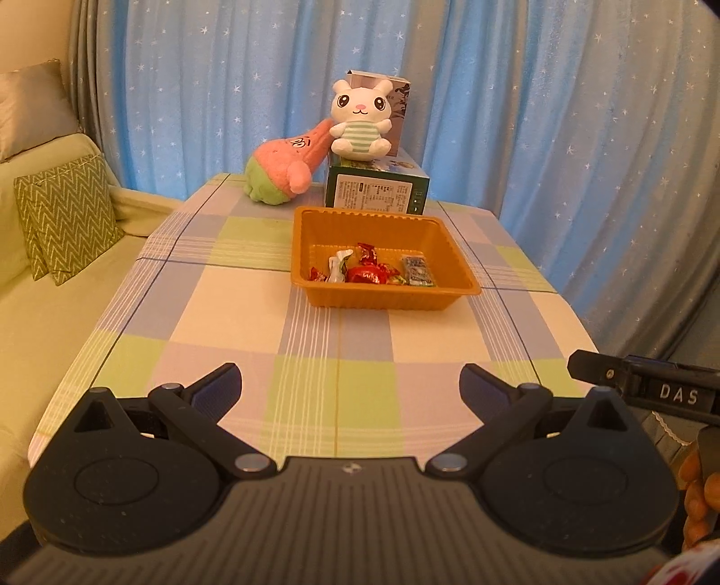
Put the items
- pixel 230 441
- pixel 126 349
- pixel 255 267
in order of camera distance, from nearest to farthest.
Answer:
pixel 230 441, pixel 126 349, pixel 255 267

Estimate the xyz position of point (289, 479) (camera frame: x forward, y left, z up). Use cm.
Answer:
(5.5, 1.2, -3.6)

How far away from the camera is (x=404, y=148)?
33.91 inches

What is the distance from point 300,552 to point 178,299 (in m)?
0.479

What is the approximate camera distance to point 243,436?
1.013ft

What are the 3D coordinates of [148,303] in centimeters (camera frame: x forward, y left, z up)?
(42.9, 29.8, -2.8)

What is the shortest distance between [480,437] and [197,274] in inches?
20.38

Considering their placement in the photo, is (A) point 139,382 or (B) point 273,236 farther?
(B) point 273,236

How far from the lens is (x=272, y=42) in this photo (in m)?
0.781

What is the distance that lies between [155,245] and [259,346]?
315mm

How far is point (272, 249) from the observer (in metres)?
0.582

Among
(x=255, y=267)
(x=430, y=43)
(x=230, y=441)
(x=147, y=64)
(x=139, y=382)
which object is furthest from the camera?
(x=147, y=64)

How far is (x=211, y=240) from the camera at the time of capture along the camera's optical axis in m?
0.577

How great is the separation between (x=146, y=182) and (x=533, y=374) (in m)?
1.513

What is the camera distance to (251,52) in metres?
0.804

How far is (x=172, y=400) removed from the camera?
8.1 centimetres

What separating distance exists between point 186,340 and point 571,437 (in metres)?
0.426

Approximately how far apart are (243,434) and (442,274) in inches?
15.94

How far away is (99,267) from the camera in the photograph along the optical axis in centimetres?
95.0

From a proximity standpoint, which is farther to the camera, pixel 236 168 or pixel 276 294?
pixel 236 168

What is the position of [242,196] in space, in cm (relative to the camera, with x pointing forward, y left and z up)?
(74.5, 25.6, 20.7)

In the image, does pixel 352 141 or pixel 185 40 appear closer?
pixel 352 141

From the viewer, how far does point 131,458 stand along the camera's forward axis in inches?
2.06
